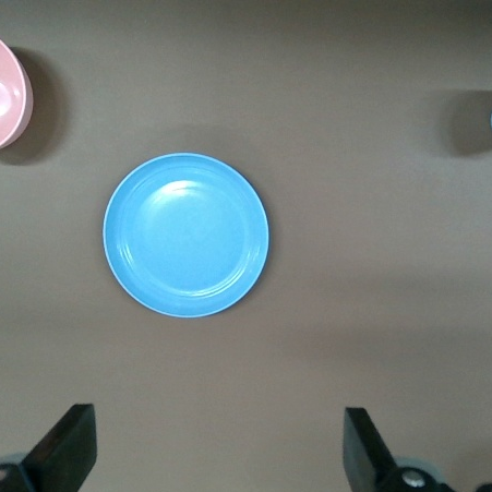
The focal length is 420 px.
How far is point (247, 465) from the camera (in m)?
0.58
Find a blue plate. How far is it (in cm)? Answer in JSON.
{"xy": [184, 223], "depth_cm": 52.1}
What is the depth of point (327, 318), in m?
0.55
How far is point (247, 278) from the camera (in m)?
0.52
